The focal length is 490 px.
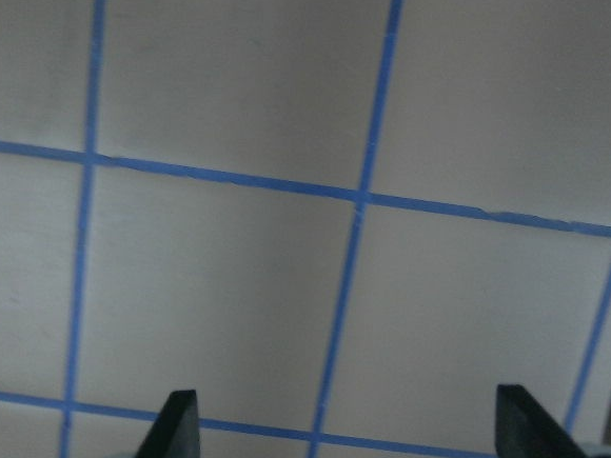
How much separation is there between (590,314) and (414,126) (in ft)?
0.786

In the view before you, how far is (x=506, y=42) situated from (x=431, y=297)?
22.6cm

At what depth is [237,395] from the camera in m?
0.466

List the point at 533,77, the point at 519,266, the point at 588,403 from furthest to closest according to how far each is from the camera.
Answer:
1. the point at 588,403
2. the point at 519,266
3. the point at 533,77

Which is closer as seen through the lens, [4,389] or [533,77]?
[533,77]

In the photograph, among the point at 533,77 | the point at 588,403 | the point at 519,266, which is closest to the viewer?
the point at 533,77

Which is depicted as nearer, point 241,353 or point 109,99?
point 109,99

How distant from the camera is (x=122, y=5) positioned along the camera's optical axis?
1.292 feet

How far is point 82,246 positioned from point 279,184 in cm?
18.4

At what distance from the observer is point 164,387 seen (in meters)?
0.465

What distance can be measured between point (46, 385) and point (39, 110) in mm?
255

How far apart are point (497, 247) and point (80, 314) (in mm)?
382

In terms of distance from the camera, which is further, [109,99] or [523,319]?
[523,319]

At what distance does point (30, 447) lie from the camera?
0.479 meters

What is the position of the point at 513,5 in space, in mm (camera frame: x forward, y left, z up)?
(394, -169, 182)

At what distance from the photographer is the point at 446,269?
0.441 metres

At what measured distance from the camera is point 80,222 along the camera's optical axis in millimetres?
431

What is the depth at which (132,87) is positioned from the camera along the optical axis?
0.407m

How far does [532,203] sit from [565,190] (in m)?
0.030

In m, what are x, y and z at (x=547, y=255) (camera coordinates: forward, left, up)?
(0.438, -0.216, -0.024)

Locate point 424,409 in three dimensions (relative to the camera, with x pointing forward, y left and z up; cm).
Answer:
(47.0, -11.3, -17.2)

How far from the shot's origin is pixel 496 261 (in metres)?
0.439

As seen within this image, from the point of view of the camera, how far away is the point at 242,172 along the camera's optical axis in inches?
16.61
